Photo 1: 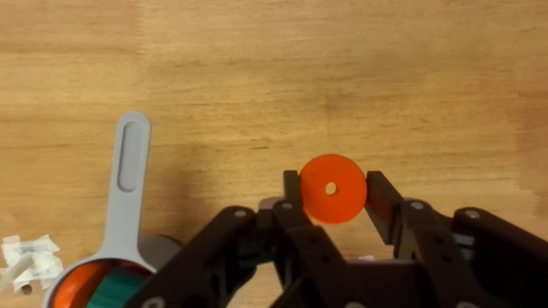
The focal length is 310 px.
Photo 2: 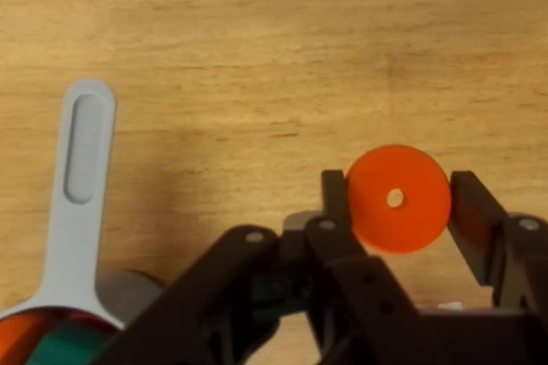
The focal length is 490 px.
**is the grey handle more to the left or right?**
left

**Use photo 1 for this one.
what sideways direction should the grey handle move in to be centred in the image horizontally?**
right

